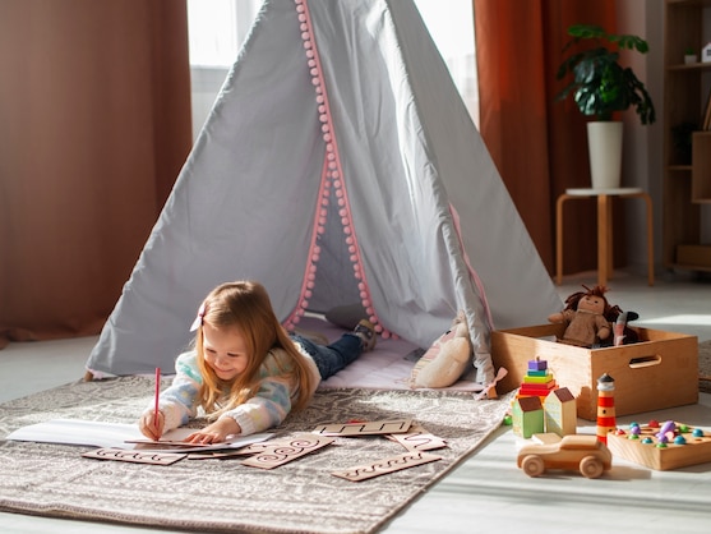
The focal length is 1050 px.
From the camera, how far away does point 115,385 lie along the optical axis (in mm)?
2865

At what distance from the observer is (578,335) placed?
2.66 m

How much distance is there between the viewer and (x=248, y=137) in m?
3.11

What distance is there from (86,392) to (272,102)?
3.29ft

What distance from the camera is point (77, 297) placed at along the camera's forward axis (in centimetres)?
387

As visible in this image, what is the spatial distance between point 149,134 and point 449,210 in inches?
61.5

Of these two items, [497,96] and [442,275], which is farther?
[497,96]

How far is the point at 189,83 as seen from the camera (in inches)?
158

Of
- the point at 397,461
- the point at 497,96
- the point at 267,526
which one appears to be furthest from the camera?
the point at 497,96

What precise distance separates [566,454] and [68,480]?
3.08 feet

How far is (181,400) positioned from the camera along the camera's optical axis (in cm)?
237

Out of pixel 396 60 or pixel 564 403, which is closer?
pixel 564 403

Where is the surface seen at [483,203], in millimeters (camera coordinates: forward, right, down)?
(3132, 380, -188)

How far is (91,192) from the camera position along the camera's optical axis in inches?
153

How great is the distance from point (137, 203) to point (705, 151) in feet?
8.81

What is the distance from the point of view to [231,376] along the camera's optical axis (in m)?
2.38

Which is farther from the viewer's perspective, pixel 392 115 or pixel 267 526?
pixel 392 115

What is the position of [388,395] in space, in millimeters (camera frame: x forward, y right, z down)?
(2671, 84, 326)

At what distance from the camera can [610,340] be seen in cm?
263

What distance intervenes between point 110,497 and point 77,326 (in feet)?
6.90

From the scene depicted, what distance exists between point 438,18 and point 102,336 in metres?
2.44

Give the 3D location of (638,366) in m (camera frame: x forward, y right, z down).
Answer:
(2.42, 0.65, 0.23)

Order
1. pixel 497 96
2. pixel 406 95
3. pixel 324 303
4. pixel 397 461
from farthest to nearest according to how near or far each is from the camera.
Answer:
1. pixel 497 96
2. pixel 324 303
3. pixel 406 95
4. pixel 397 461
